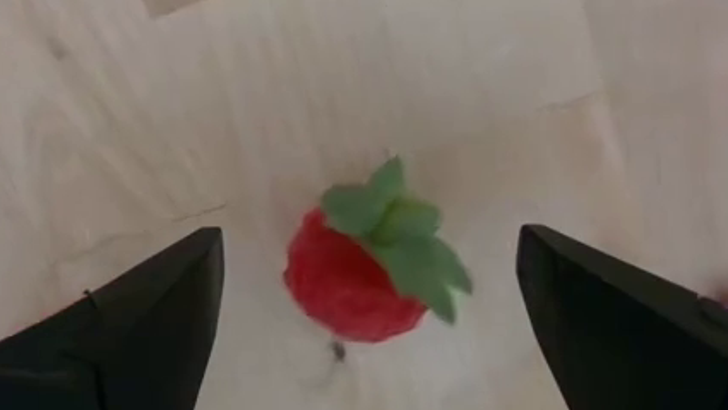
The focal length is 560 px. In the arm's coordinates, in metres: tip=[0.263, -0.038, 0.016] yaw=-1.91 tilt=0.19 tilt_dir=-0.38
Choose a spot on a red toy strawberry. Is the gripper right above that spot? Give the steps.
Red toy strawberry: at (375, 271)
Going straight down, the gripper lands at: (364, 229)
Gap right in the image ≈ 0.002 m
Gap up in the image ≈ -0.009 m
Image right, in the arm's axes = (cos(yaw), sin(yaw)) = (cos(-1.91), sin(-1.91)) = (-0.333, -0.943)
Image up, in the arm's axes = (-sin(yaw), cos(yaw)) = (0.943, -0.333)
Move = gap right × image right + gap up × image up = 0.002 × (-0.333, -0.943) + (-0.009) × (0.943, -0.333) = (-0.009, 0.001) m
Goal = tip + move = (0.263, -0.038) + (-0.009, 0.001) = (0.254, -0.037) m
Length of the move = √((-0.009)² + 0.001²) = 0.009 m
Lined up (within 0.02 m)? 0.009 < 0.02, so yes
